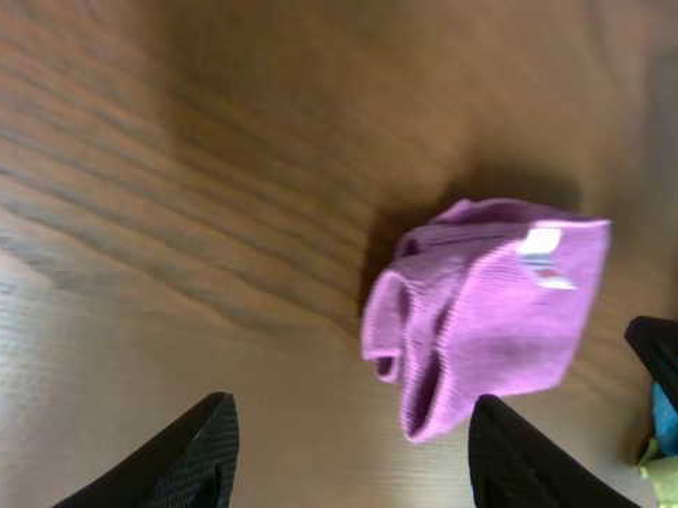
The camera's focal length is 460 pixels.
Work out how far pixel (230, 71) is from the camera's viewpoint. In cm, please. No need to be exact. about 18 centimetres
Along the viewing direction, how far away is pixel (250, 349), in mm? about 224 millimetres
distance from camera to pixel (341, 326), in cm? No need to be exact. about 25 centimetres
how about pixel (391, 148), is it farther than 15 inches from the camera no
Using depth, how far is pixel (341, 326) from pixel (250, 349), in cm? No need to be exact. about 5 centimetres
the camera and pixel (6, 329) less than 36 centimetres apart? yes
